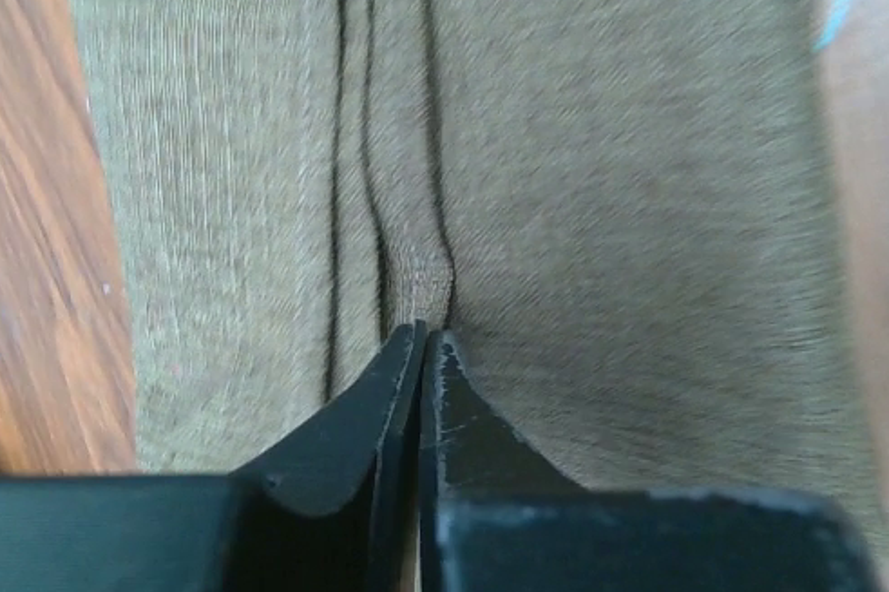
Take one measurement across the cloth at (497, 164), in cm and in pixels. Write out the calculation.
Actual size ≈ 16.2 cm
Endpoints: (105, 164), (828, 164)
Size in the image = 828 - 105 = 723 px
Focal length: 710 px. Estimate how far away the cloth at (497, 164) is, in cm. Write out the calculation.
Distance from the camera = focal length · actual size / size in the image = 710 · 16.2 / 723 = 15.9 cm
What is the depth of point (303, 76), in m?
0.154
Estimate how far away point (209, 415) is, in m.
0.184
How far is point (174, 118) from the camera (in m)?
0.165
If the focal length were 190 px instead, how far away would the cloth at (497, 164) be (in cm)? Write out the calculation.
Distance from the camera = focal length · actual size / size in the image = 190 · 16.2 / 723 = 4.3 cm
